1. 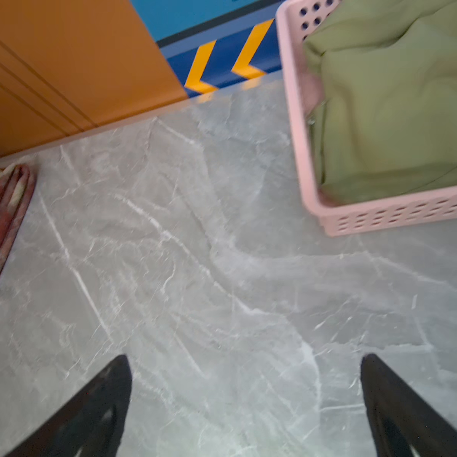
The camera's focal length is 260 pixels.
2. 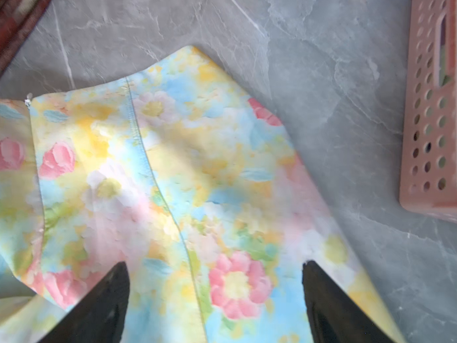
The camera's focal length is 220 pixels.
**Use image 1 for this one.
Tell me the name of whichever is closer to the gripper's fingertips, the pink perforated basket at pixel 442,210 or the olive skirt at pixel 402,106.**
the pink perforated basket

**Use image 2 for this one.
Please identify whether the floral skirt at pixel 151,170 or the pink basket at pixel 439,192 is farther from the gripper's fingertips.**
the pink basket

